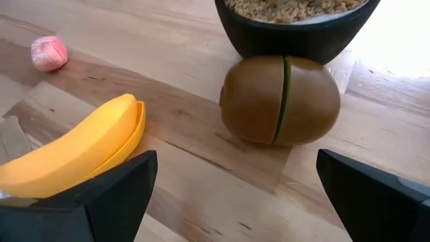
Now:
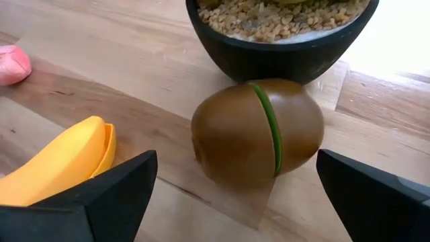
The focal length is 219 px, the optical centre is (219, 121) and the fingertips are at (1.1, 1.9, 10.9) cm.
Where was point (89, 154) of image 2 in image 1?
[124, 125]
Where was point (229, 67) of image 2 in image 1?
[251, 48]
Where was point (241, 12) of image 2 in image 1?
[262, 1]
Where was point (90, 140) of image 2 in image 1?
[124, 114]
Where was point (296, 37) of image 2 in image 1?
[311, 19]
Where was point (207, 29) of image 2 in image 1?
[233, 14]
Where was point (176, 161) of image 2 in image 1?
[198, 136]
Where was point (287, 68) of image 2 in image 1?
[302, 48]
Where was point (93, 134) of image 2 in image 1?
[126, 109]
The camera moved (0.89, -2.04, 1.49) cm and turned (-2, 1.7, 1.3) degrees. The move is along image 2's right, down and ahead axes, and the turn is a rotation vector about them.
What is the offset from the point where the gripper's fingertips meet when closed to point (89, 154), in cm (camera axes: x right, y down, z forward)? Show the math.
In image 1: (124, 125)
Lens distortion: small
With the camera's turn undone = (124, 125) rotated by (2, -1.7, -1.3) degrees = (116, 120)
Shift in y = 120 - 154 = -34 px
Pixels from centre = 120 - 121 = -1 px
Depth = (focal length * move down - pixels from centre * move ahead) / shift = (219 * (-2.04) - (-1) * 1.49) / (-34) = (-446.76 - (-1.49)) / (-34) = -445.27 / (-34) = 13.1 cm
Right of the camera = (x - centre x) * depth / focal length = (89 - 219) * 13.1 / 219 = -7.8 cm
Down from the camera = (y - centre y) * depth / focal length = (154 - 121) * 13.1 / 219 = 2.0 cm
From the fingertips = (right, down, depth) - fingertips = (-7.8, 2.0, 13.1) - (1.1, 1.9, 10.9) = (-8.9, 0.1, 2.2) cm
Between the fingers? no
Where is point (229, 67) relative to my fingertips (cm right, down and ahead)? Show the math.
In image 1: (251, 48)
Lens distortion: small
With the camera's turn undone = (251, 48) rotated by (2, -1.7, -1.3) degrees = (243, 39)
Shift in y = 39 - 67 = -28 px
Pixels from centre = 39 - 121 = -82 px
Depth = (focal length * move down - pixels from centre * move ahead) / shift = (219 * (-2.04) - (-82) * 1.49) / (-28) = (-446.76 - (-122.18)) / (-28) = -324.58 / (-28) = 11.6 cm
Right of the camera = (x - centre x) * depth / focal length = (229 - 219) * 11.6 / 219 = 0.5 cm
Down from the camera = (y - centre y) * depth / focal length = (67 - 121) * 11.6 / 219 = -2.9 cm
From the fingertips = (right, down, depth) - fingertips = (0.5, -2.9, 11.6) - (1.1, 1.9, 10.9) = (-0.6, -4.8, 0.7) cm
Between the fingers? no
